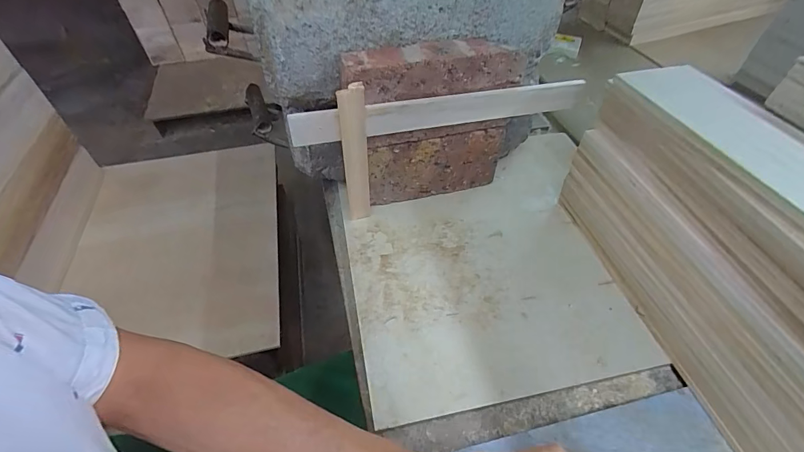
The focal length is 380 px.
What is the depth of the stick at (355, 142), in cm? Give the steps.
Edges: (349, 84), (361, 218)
Actual size ≈ 15.9 cm
Size in pixels = sqrt((361 - 349)^2 + (218 - 84)^2) = 135 px
Distance = focal length * actual size / size in pixels = 380 * 15.9 / 135 = 44.8 cm
